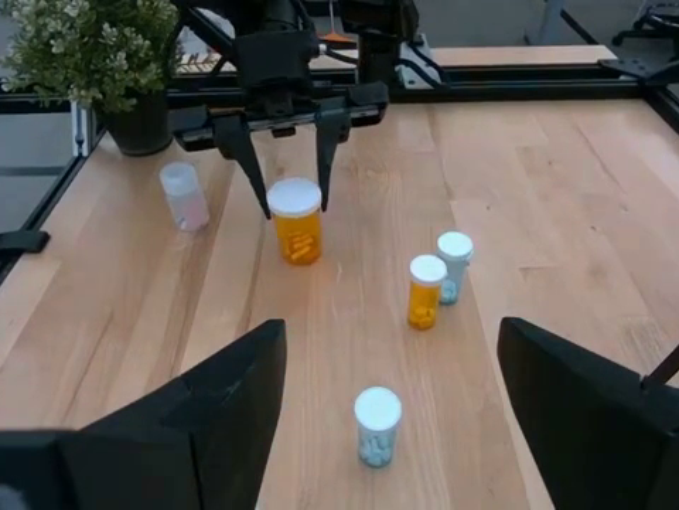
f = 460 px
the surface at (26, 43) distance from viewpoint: 41.3 centimeters
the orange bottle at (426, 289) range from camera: 32.7 centimeters
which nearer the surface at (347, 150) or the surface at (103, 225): the surface at (103, 225)
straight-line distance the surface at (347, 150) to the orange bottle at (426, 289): 26.9 centimeters
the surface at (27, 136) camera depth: 224.1 centimeters
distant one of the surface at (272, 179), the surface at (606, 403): the surface at (272, 179)
